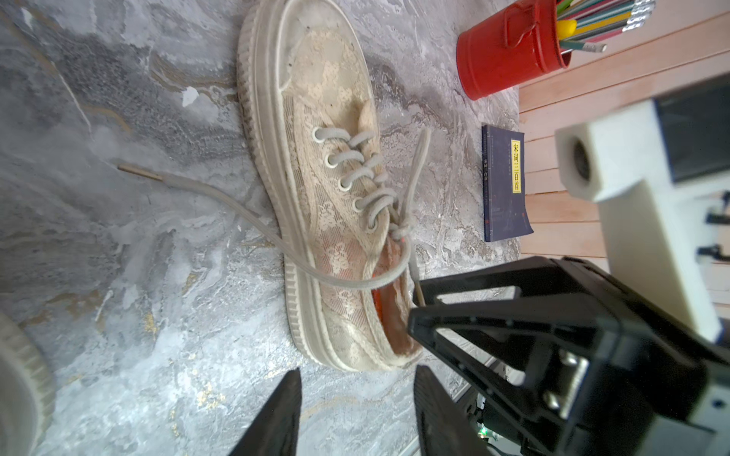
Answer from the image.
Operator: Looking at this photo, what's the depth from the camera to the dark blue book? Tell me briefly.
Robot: It's 17.9 inches away.
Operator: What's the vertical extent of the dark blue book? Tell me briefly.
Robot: Its top is 0.9 inches up.
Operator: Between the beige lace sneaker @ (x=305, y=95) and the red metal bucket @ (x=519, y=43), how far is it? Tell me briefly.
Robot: Close to 12.0 inches.
